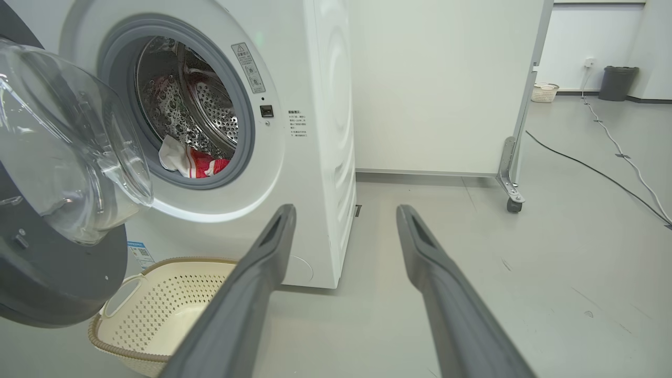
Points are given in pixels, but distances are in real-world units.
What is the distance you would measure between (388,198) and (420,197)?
0.14 meters

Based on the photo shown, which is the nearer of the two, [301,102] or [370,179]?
[301,102]

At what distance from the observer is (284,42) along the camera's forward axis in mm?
378

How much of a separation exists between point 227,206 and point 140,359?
31.8 centimetres

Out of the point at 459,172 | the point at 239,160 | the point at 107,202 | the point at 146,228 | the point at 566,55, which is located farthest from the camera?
the point at 566,55

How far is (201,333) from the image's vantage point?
61 mm

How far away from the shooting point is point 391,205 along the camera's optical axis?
1.05m

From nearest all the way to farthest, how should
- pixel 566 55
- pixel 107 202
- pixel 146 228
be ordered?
pixel 107 202
pixel 146 228
pixel 566 55

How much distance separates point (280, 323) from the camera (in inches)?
24.52

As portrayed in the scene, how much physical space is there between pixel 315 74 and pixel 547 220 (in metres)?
0.96

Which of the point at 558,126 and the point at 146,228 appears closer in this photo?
the point at 146,228

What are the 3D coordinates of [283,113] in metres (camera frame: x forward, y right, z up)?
(0.434, -0.088, 0.156)

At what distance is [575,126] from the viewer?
174.4 centimetres

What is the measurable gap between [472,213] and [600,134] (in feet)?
4.66

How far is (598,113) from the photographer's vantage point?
196.5cm

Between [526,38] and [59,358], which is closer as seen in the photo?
[59,358]

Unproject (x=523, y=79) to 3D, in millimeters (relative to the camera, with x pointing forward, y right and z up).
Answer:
(838, 615, 416)

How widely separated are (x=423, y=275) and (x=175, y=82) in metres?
0.88

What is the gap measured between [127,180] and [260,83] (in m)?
0.25

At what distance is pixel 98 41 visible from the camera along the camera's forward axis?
1.469 feet

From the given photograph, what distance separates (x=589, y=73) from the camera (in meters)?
2.42

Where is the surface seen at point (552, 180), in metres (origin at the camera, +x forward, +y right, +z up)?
(1.147, 0.975, 0.115)

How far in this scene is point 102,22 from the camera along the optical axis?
426 millimetres
